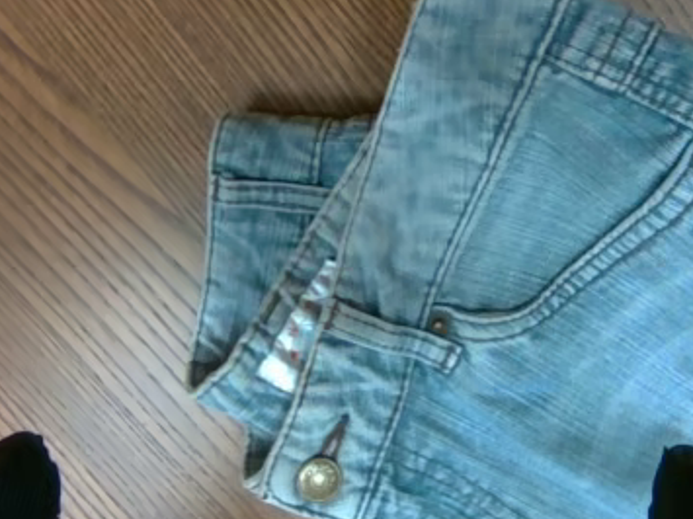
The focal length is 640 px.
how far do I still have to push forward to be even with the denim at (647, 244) Approx. 12.9 centimetres.
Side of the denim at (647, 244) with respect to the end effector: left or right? Right, I think.
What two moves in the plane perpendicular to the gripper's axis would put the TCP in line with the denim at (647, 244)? Move 10.3 centimetres right and 2.5 centimetres down.
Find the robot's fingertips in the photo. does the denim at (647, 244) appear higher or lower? The denim at (647, 244) is higher in the photo.
